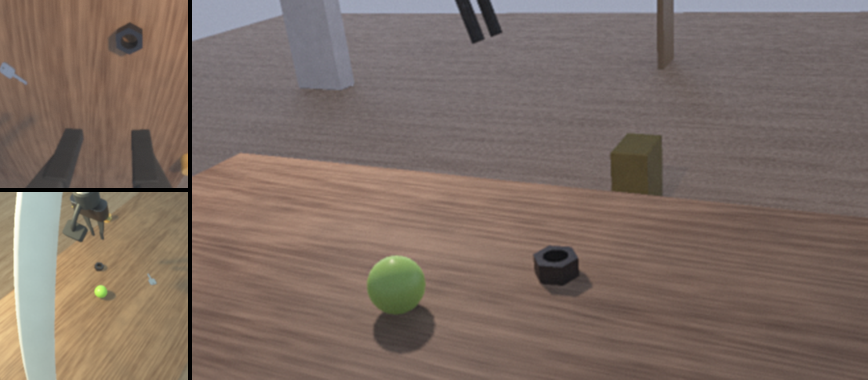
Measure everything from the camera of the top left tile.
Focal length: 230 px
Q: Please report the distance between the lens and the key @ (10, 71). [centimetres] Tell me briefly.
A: Relative to the camera, the key @ (10, 71) sits at a depth of 35.9cm.
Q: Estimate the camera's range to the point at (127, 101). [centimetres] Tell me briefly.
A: Along the camera's viewing axis, the point at (127, 101) is 35.3cm out.
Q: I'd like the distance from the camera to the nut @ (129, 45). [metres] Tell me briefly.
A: In camera coordinates, the nut @ (129, 45) has a depth of 0.278m.
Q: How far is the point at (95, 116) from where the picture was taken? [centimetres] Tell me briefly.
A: The distance from the camera to the point at (95, 116) is 38.9cm.
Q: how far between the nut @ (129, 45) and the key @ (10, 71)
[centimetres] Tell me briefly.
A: Straight-line distance, the nut @ (129, 45) to the key @ (10, 71): 20.1cm.
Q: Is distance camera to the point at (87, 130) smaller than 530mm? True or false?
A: true
